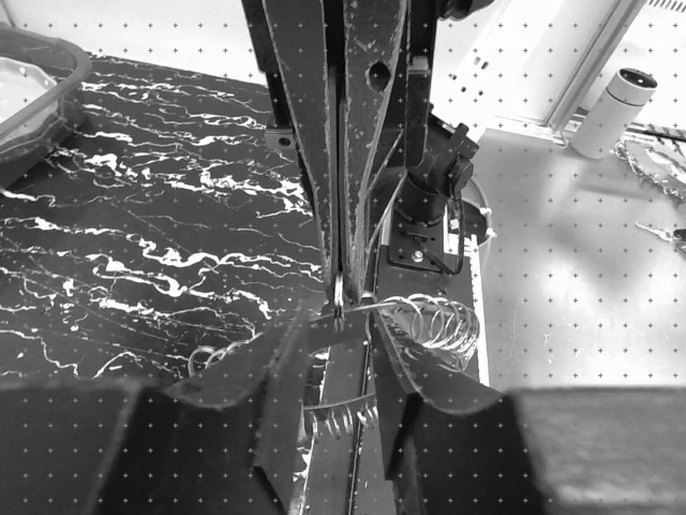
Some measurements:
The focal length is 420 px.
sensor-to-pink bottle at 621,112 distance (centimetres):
65.5
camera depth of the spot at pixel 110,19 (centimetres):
71.9
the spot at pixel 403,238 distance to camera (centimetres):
53.8
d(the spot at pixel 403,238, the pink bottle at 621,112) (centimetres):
43.4
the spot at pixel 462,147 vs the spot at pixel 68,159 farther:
spot at pixel 68,159
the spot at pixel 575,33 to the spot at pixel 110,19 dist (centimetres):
77.6
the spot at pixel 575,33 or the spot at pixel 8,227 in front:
spot at pixel 8,227
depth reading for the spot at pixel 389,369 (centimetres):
8.9
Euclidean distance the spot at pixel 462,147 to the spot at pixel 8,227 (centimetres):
52.4
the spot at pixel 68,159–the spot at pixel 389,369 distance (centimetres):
62.5
